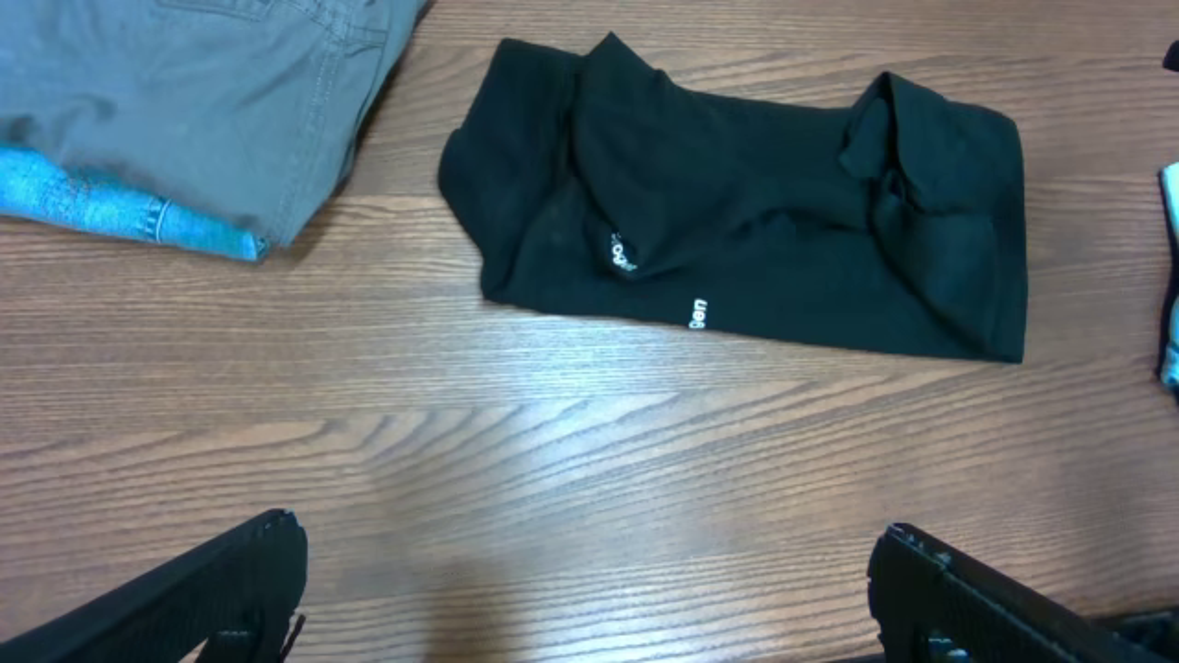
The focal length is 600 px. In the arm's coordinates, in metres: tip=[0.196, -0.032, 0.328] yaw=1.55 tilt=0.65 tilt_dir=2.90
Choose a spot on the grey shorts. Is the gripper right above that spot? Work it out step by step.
Grey shorts: at (198, 98)
Where the gripper would land: (512, 460)
Error right in the image ≈ -0.194 m
Error up in the image ≈ 0.213 m
Image right, in the arm's axes = (cos(yaw), sin(yaw)) = (cos(1.55), sin(1.55)) = (0.021, 1.000)
Image up, in the arm's axes = (-sin(yaw), cos(yaw)) = (-1.000, 0.021)
Move = error right × image right + error up × image up = -0.194 × (0.021, 1.000) + 0.213 × (-1.000, 0.021) = (-0.217, -0.190) m
Goal = tip + move = (0.196, -0.032) + (-0.217, -0.190) = (-0.021, -0.222) m
Distance to move = √((-0.217)² + (-0.190)²) = 0.288 m
Lined up (within 0.02 m)? 0.288 ≥ 0.02, so no
